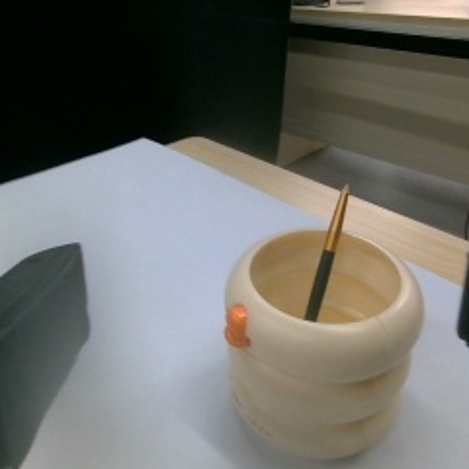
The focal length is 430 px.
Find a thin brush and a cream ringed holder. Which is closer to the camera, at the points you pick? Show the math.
Thin brush: pixel (327, 256), depth ≈ 24.3 cm
Cream ringed holder: pixel (323, 342), depth ≈ 18.7 cm
Comparison: 18.7 < 24.3
Answer: cream ringed holder
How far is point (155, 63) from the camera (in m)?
1.006
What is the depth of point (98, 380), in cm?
28.7
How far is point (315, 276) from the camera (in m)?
0.246
